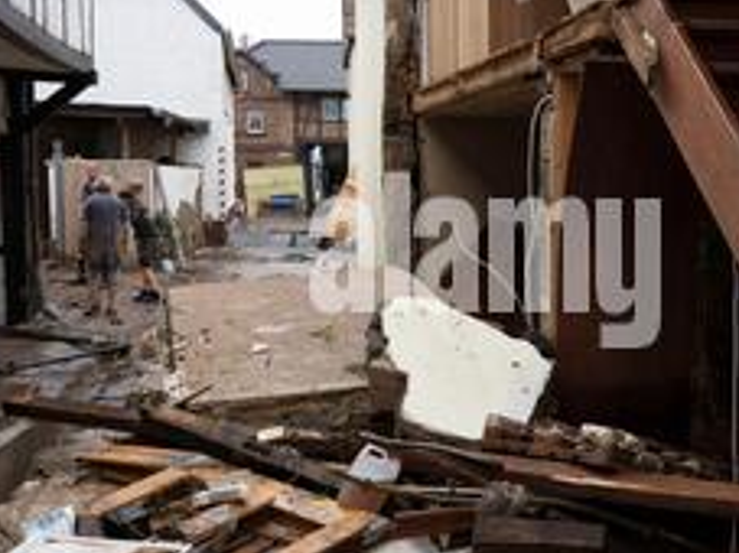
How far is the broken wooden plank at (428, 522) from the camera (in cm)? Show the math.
Edge pixels: (390, 522), (474, 522)
Real size: about 34.0 cm
Apparent size = 474 - 390 = 84 px
Focal length: about 1020 px
Distance from the camera = focal length * real size / apparent size = 1020 * 34.0 / 84 = 412.9 cm
